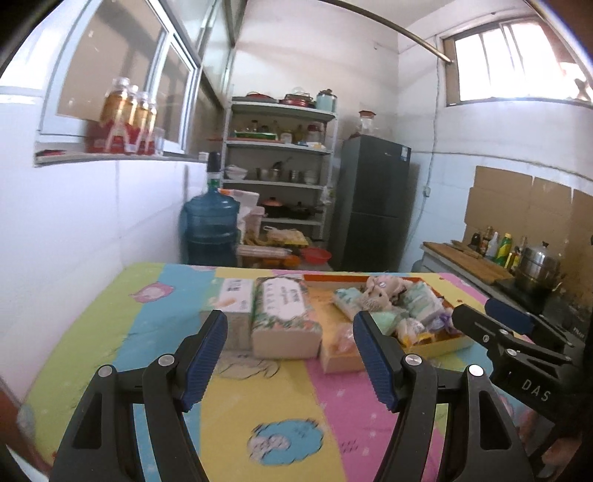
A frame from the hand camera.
- Given the orange-rimmed shallow box at pixel (445, 345) and the spot at pixel (382, 287), return the one closer to the camera.
- The orange-rimmed shallow box
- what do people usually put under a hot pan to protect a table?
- a trivet or heat mat
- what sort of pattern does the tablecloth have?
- colourful stripes with cartoon animals
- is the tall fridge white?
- no, it's dark
- how far away is point (351, 111) from the spot at pixel (382, 287)
- 8.2 feet
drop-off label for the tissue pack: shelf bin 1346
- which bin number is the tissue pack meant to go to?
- it should go to shelf bin 1346.
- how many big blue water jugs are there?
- one
